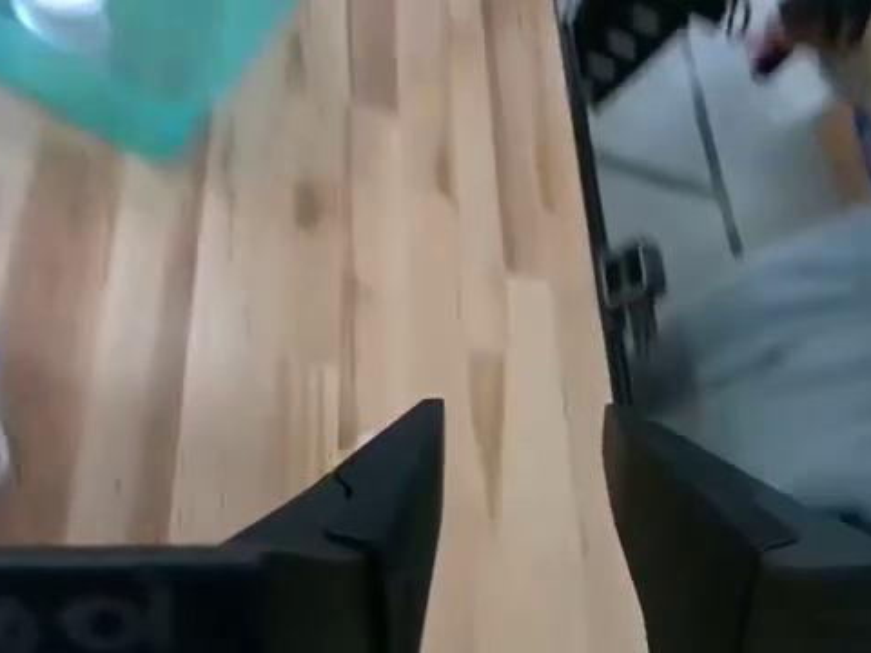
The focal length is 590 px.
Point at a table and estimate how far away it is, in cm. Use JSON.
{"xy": [518, 526], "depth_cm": 40.8}
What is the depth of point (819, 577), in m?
0.051
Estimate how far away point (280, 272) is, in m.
0.396
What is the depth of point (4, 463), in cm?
27.3
